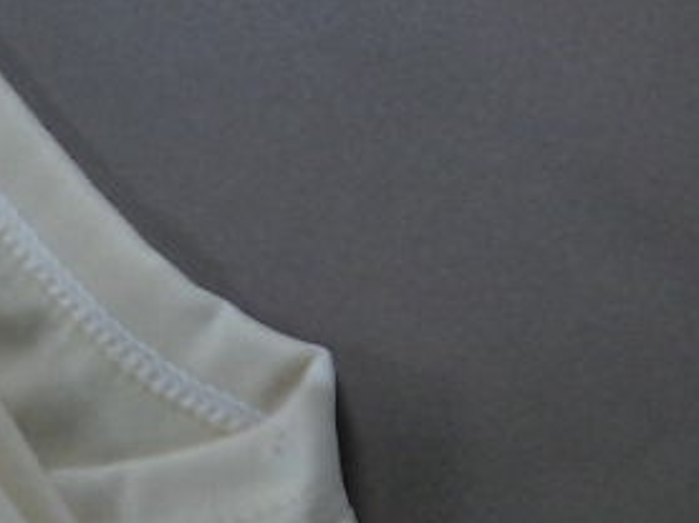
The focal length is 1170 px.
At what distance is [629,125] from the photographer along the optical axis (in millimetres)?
169

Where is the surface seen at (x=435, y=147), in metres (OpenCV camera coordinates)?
(0.012, -0.016, 0.172)

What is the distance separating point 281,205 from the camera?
17.3 centimetres

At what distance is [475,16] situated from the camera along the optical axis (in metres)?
0.176

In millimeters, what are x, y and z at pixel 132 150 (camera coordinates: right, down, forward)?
(-33, -17, 178)

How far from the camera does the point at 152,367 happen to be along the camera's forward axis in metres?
0.167

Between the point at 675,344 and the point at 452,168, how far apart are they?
39mm

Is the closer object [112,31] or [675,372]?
[675,372]

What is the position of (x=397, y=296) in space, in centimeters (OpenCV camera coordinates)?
(0.7, 0.5, 16.7)

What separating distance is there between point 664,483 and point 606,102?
54mm

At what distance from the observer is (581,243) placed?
0.544 ft

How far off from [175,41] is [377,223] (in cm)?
4.3

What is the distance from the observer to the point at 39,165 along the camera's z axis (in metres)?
0.177

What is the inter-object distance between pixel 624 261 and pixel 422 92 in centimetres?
3.8

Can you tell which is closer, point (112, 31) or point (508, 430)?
point (508, 430)

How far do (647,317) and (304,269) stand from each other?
0.158 feet

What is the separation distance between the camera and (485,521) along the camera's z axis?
15.8cm

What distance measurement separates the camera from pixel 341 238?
170mm

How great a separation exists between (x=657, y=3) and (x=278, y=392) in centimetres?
7.7

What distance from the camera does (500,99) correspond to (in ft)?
0.565
